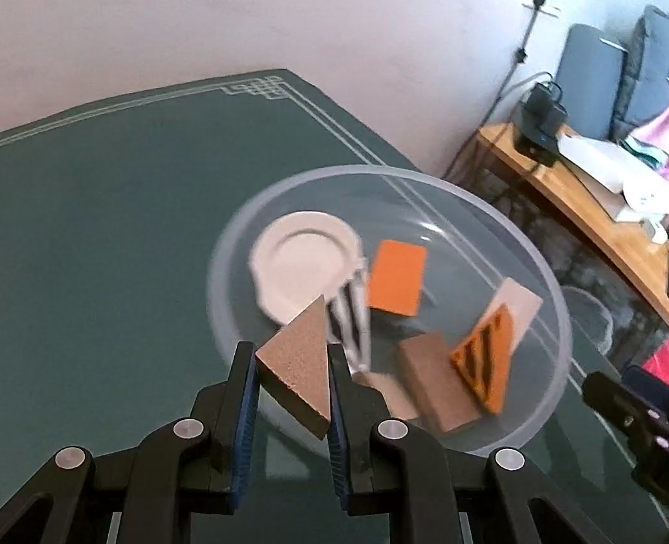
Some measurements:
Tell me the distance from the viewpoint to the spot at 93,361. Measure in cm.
18.9 cm
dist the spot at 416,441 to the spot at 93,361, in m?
0.192 m
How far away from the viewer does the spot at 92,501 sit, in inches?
2.3 in
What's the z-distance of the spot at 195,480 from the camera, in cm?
6.6 cm
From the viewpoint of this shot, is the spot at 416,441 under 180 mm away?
yes
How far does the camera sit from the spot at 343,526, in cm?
15.8 cm
